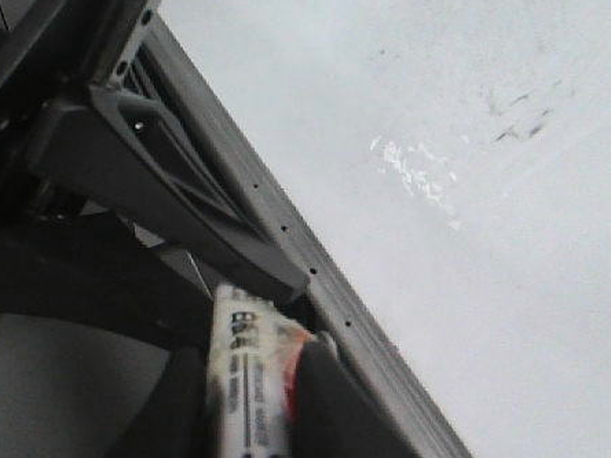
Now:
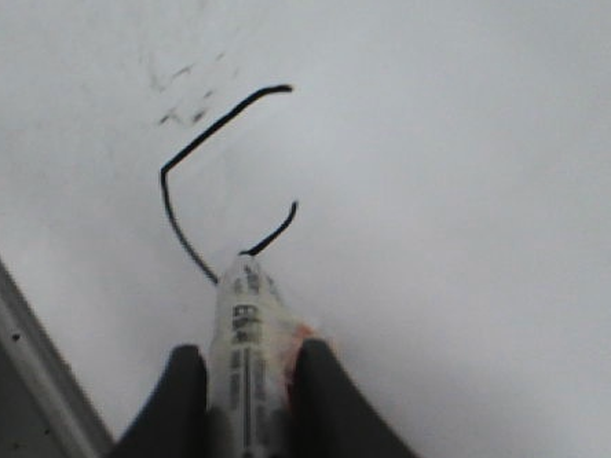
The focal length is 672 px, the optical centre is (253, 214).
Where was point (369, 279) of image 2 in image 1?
out of view
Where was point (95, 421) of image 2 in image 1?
[422, 395]
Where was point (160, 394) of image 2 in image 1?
on the gripper
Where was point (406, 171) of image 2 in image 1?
out of view
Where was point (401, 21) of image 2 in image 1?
out of view
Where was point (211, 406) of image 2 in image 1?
on the gripper
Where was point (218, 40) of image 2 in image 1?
[556, 71]
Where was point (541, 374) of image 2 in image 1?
out of view
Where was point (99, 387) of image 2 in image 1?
[427, 364]
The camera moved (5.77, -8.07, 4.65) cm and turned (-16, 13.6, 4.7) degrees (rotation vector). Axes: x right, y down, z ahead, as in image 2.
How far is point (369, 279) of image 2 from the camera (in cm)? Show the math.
Match in image 1: out of view, so can't triangulate
Depth: about 18.6 cm
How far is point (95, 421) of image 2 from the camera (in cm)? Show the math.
Match in image 1: (422, 395)
Lens distortion: small
Without the rotation = (422, 395) rotated by (16, -13.6, -4.7) degrees = (261, 193)
Shift in y = 193 - 421 = -228 px
Pixels from centre = 193 - 214 = -21 px
Depth = (focal length * move down - pixels from centre * move ahead) / shift = (672 * (-8.07) - (-21) * 4.65) / (-228) = (-5423.04 - (-97.65)) / (-228) = -5325.39 / (-228) = 23.4 cm
